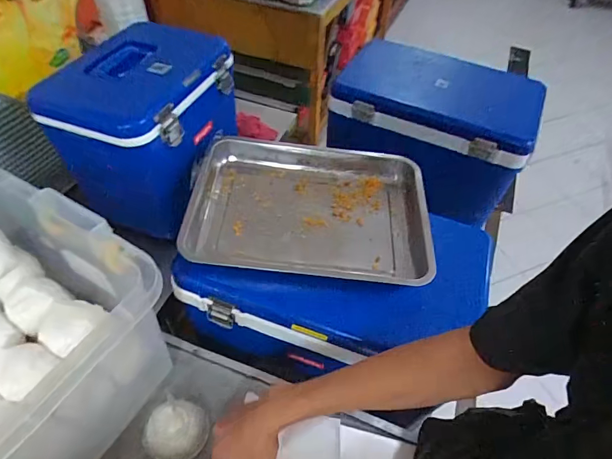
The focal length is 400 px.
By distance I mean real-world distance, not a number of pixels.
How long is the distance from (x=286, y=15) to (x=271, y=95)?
0.375m

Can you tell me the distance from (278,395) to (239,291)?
7.87 inches

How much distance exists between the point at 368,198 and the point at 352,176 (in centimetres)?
5.3

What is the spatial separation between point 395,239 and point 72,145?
1.818ft

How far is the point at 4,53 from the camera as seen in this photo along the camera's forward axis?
667 mm

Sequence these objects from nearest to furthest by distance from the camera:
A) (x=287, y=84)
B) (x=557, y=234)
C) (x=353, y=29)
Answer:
(x=287, y=84) → (x=557, y=234) → (x=353, y=29)

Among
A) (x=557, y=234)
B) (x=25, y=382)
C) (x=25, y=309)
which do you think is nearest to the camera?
(x=25, y=382)

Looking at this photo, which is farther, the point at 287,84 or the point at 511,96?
the point at 287,84

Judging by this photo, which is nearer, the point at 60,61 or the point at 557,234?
the point at 60,61

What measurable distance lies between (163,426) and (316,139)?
1.750 metres

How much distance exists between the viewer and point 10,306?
0.547m

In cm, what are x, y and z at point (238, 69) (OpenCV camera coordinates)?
(-30.2, -71.4, 185.0)

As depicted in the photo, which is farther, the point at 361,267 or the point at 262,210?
the point at 262,210

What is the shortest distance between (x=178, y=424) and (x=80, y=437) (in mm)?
140

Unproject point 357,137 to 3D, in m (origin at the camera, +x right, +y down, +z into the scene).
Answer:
(0.130, -0.230, 1.030)

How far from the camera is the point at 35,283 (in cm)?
55.7

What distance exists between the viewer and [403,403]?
17.78 inches

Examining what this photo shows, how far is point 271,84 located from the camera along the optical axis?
6.032ft

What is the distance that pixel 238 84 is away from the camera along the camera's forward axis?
191.5 centimetres

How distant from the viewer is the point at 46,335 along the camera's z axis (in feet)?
1.700

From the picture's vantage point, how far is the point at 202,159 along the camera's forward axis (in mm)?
742

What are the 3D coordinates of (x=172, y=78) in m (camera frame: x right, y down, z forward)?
(-0.221, -0.250, 0.684)

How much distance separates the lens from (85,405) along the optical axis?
554 millimetres
